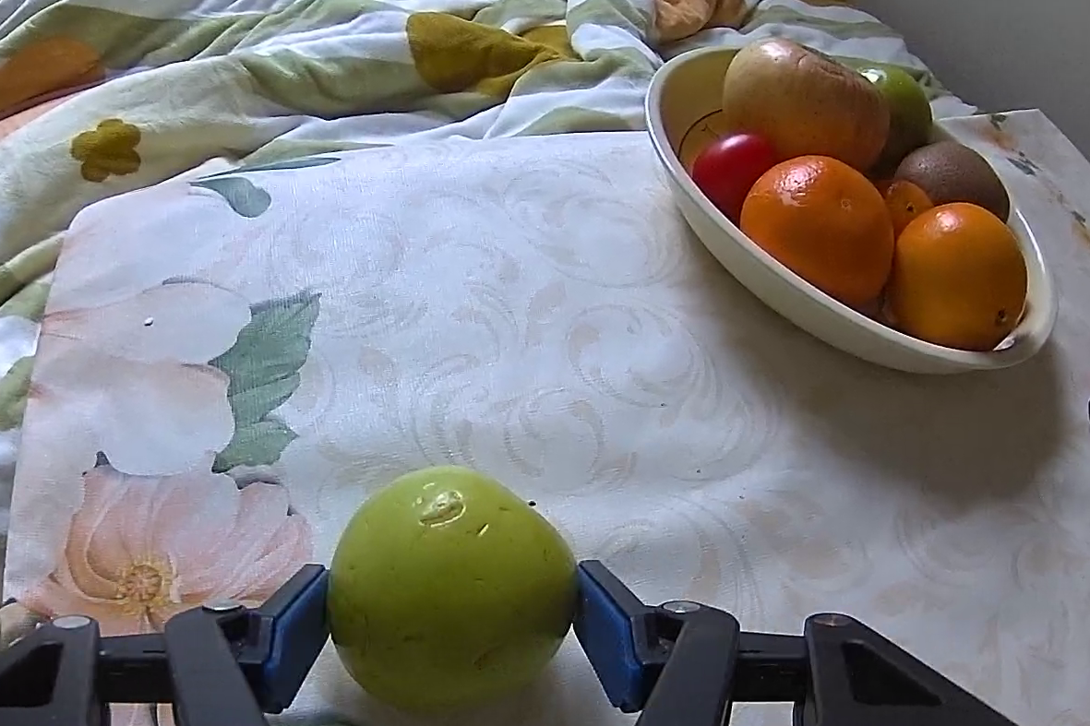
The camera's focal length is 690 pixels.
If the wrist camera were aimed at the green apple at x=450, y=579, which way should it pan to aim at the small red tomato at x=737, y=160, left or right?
right
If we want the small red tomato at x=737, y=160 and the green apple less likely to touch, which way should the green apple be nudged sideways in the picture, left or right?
left
